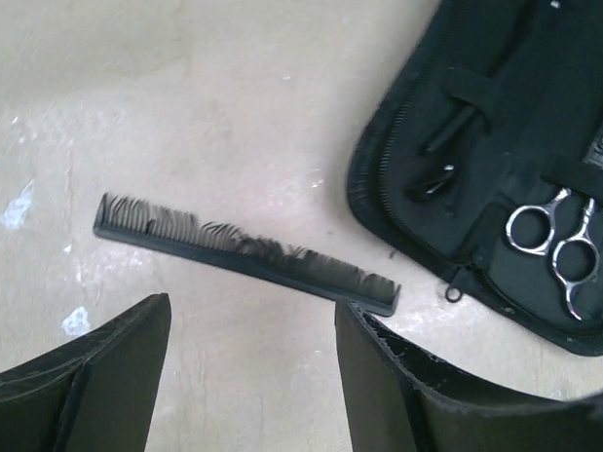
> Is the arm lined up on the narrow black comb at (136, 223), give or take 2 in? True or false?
false
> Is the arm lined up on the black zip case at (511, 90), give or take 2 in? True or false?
false
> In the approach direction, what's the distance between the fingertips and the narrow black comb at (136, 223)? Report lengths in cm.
Estimated 7.8 cm.
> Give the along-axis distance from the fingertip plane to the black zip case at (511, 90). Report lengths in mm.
Roughly 129 mm ahead of the tips.
